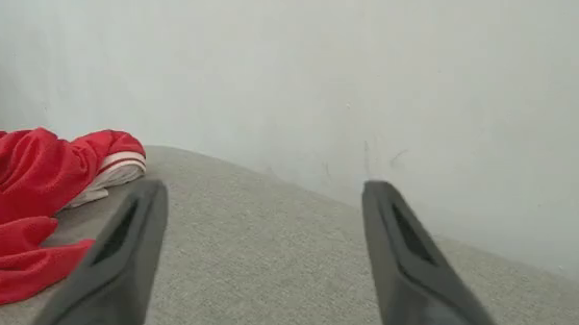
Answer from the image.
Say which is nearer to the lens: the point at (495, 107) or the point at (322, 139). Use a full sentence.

From the camera's viewpoint, the closer of the point at (495, 107) and the point at (322, 139) is the point at (495, 107).

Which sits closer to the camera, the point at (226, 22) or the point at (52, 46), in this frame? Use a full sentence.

Between the point at (52, 46) and the point at (226, 22), the nearer to the camera turns out to be the point at (226, 22).

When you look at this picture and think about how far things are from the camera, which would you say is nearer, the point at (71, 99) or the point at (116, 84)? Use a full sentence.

Looking at the point at (71, 99) and the point at (116, 84), what sits nearer the lens is the point at (116, 84).

